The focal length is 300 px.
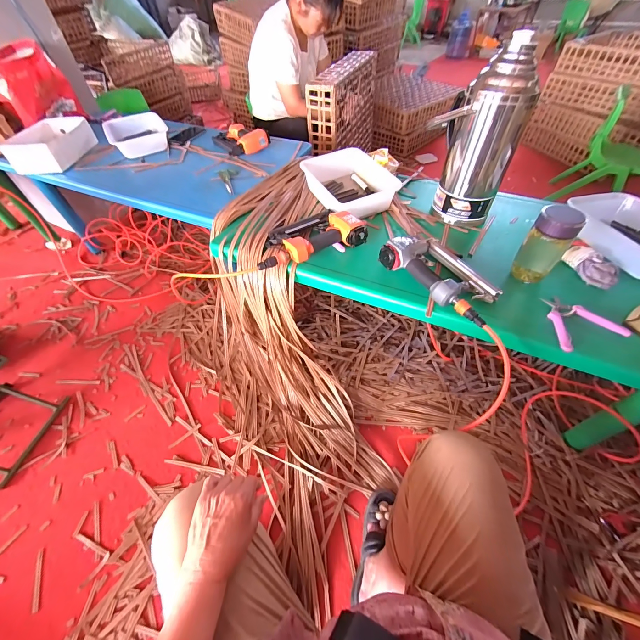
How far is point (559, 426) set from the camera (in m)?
0.99

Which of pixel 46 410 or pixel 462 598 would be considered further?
pixel 46 410

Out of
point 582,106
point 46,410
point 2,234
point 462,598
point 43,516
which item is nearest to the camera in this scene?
point 462,598

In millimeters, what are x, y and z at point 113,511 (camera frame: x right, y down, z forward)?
(-587, 543, 851)

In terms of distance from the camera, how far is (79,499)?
87.3 centimetres

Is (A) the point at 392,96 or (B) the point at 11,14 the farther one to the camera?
(A) the point at 392,96

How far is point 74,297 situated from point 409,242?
1.51 metres

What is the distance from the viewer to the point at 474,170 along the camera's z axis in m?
0.75

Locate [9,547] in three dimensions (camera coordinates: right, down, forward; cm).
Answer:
(-83.4, 61.1, 80.6)

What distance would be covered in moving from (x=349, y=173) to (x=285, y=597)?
3.418 ft

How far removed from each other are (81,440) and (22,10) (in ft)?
5.57

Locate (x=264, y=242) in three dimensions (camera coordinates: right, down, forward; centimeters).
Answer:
(-14.5, -20.2, 77.9)

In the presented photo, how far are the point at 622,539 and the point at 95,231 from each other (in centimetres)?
235.7

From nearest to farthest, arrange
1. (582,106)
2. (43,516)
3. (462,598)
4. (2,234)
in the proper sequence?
(462,598) → (43,516) → (2,234) → (582,106)

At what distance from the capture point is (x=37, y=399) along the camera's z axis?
1068 mm

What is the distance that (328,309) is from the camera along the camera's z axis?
4.225ft

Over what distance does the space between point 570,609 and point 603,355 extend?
0.62 m

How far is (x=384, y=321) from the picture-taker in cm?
126.2

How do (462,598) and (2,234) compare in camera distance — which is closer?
(462,598)

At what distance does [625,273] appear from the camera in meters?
0.70

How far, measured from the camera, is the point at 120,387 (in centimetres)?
110.2

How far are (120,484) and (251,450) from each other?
39.4 centimetres

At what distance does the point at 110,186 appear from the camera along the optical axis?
3.521 ft
